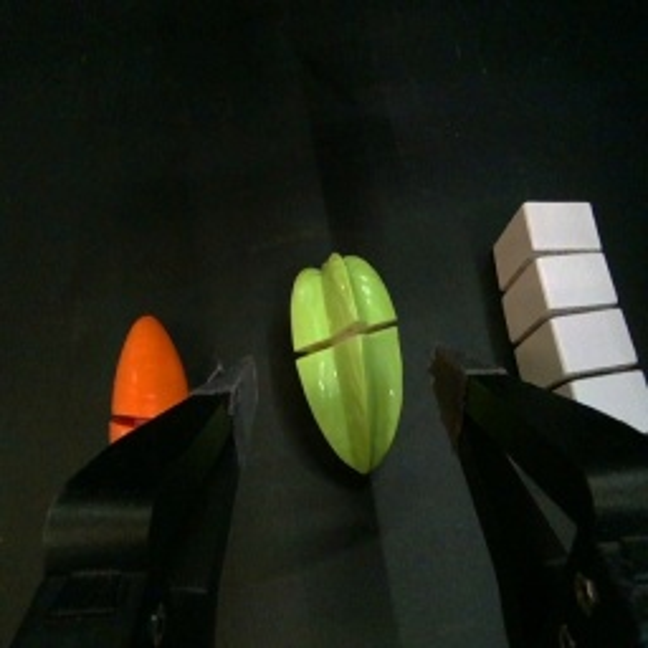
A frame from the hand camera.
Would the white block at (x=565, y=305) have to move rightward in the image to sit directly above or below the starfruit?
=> no
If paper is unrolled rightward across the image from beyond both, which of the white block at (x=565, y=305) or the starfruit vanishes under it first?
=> the starfruit
